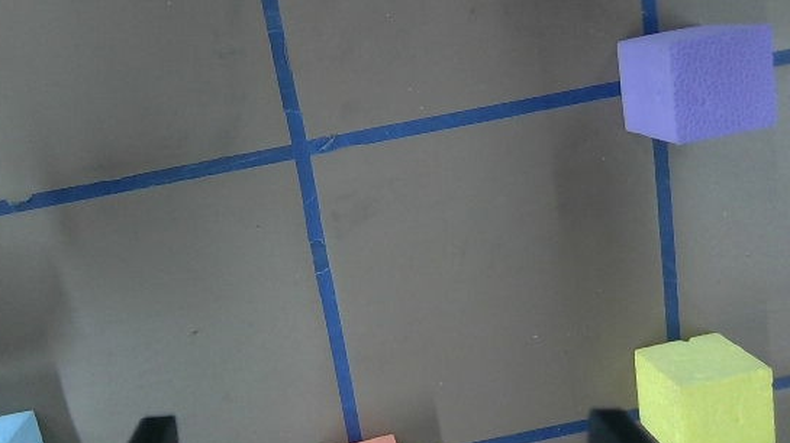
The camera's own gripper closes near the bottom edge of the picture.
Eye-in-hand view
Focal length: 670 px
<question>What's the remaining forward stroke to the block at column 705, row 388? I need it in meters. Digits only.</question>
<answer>0.254</answer>
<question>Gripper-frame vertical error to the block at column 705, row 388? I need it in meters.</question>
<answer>down: 0.099</answer>
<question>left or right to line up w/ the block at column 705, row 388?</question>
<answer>right</answer>
